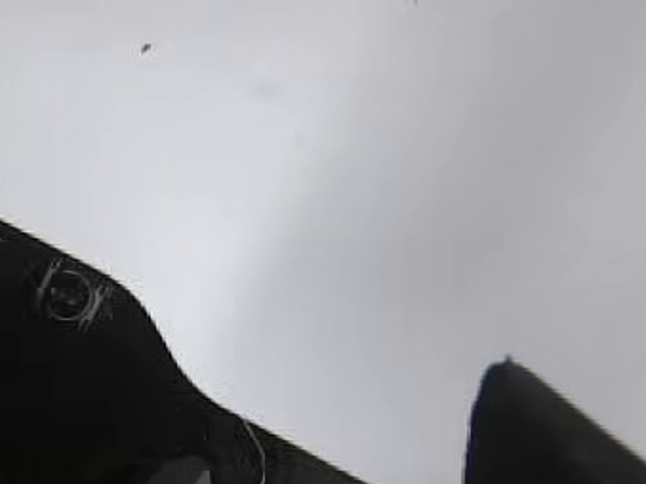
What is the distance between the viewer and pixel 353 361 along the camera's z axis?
0.352 metres

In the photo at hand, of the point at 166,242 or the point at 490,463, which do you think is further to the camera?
the point at 166,242

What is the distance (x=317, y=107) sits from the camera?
35.1cm

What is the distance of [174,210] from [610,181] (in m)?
0.160

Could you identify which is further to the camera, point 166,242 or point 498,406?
point 166,242

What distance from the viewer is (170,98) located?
0.353 metres

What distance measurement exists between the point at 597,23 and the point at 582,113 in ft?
0.106

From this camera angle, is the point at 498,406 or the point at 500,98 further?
the point at 500,98

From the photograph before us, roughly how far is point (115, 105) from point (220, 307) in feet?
0.286

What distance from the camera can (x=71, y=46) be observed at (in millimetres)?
353

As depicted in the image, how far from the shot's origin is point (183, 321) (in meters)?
0.354

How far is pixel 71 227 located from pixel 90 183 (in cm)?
1.9

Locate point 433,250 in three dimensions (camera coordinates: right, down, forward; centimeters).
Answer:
(4.1, 0.3, 35.1)

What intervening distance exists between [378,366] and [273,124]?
99mm

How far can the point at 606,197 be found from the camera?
0.349 meters

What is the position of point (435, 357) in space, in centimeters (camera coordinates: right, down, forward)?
(4.1, 4.3, 35.1)

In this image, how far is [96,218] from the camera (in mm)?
354

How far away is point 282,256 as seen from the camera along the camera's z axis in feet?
1.156

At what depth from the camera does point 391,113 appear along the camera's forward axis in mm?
351

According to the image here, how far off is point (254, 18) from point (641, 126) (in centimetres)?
14.5

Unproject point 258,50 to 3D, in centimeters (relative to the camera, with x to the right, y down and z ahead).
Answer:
(-2.4, -7.2, 35.2)
